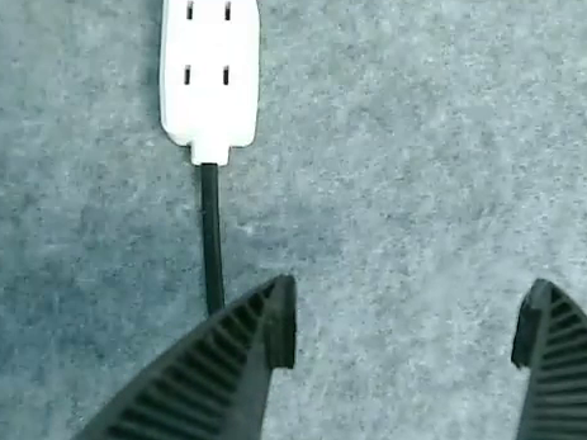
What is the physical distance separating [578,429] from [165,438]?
6.0cm

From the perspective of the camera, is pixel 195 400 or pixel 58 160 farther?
pixel 58 160

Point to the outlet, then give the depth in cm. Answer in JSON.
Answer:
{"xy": [211, 72], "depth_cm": 17.8}

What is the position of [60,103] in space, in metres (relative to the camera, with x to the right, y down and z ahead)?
(-0.077, -0.039, 0.197)

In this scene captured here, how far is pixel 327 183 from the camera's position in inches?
7.48

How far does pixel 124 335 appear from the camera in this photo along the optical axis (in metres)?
0.184

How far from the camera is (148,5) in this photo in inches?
7.92

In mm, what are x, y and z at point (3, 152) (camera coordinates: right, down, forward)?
(-94, -22, 194)

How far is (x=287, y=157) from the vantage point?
0.629ft

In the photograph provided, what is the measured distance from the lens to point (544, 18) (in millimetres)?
197

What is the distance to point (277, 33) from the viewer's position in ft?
0.652

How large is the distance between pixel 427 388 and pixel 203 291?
0.076m

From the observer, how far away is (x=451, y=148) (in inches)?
7.50

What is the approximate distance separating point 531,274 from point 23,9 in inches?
7.62

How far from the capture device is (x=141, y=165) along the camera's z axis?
0.632ft

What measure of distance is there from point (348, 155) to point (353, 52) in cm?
3.8
